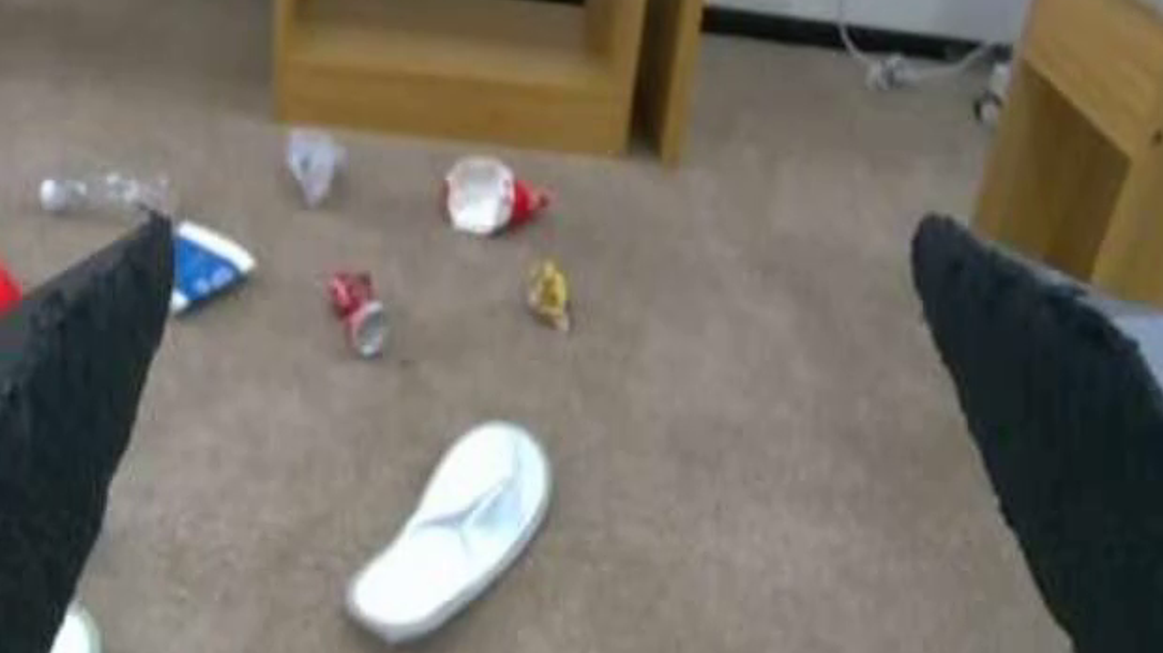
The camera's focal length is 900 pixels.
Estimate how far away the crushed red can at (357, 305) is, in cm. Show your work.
Physical size ≈ 9.9 cm
Edge pixels: (344, 272), (378, 354)
Apparent size = √((378 - 344)² + (354 - 272)²) = 89 px
Depth = focal length × physical size / apparent size = 900 × 9.9 / 89 = 100.1 cm
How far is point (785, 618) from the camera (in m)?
0.82
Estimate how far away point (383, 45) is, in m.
1.52
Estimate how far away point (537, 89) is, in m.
1.47
